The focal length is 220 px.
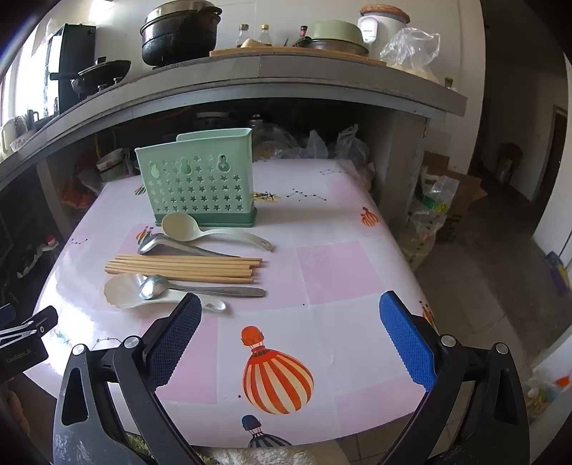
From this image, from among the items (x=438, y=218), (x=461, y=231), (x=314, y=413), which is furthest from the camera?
(x=461, y=231)

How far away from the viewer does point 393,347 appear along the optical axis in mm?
184

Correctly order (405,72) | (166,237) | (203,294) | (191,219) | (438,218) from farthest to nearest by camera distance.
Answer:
1. (438,218)
2. (405,72)
3. (191,219)
4. (166,237)
5. (203,294)

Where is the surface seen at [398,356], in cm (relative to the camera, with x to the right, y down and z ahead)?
(10.5, 12.1, 17.5)

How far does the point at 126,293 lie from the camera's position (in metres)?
0.217

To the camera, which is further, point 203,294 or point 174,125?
point 174,125

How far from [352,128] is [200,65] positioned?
523mm

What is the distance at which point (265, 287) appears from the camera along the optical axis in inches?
9.86

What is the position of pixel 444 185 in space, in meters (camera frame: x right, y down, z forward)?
(0.551, -0.179, 0.646)

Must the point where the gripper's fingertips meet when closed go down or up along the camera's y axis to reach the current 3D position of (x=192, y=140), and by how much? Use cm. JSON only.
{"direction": "up", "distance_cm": 16.5}

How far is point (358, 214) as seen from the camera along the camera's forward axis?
14.83 inches

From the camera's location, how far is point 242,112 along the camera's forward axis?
2.795 ft

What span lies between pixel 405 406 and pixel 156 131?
1.253 m

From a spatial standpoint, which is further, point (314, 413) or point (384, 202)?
point (384, 202)

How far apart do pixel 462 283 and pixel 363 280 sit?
1007 millimetres

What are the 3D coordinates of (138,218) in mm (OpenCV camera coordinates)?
(-307, -34, 360)

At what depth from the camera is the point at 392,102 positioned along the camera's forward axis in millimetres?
481

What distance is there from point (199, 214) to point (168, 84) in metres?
0.361

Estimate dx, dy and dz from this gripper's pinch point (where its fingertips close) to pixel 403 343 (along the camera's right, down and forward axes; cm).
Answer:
(4.7, 1.1, -5.0)

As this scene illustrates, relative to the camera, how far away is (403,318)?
3.25 inches

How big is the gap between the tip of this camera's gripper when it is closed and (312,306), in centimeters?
11.0

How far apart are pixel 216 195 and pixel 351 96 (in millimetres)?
431

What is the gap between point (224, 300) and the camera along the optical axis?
0.232 m

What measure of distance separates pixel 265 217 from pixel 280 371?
249 millimetres

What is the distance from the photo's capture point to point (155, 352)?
6.1cm

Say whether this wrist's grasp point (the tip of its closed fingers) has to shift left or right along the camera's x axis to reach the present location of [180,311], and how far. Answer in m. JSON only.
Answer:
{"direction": "left", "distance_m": 0.053}

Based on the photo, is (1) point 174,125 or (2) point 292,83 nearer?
(2) point 292,83
